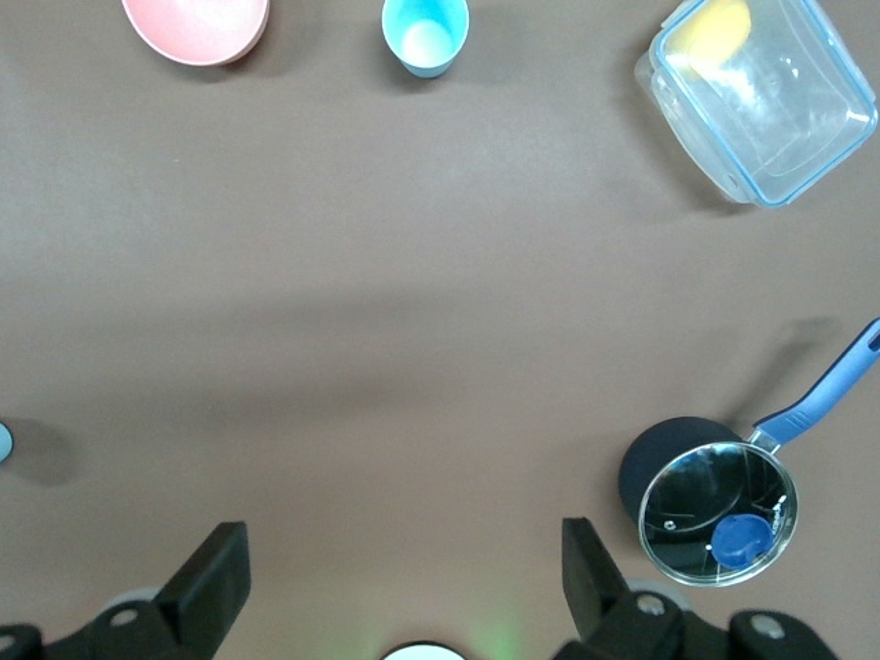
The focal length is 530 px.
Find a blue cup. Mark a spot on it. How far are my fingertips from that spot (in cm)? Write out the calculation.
Where the fingertips would meet: at (408, 525), depth: about 16.4 cm
Blue cup: at (426, 30), depth: about 52.8 cm
Ahead = object depth - fingertip depth = 52.8 - 16.4 = 36.4 cm
Right of the fingertips: about -0.6 cm
Down from the fingertips: about -36.1 cm
Distance = sqrt(ahead^2 + right^2 + down^2) = sqrt(36.4^2 + (-0.6)^2 + (-36.1)^2) = 51.3 cm
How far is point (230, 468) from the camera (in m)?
0.639
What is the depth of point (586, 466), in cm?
64.2
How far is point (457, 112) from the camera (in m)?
0.552
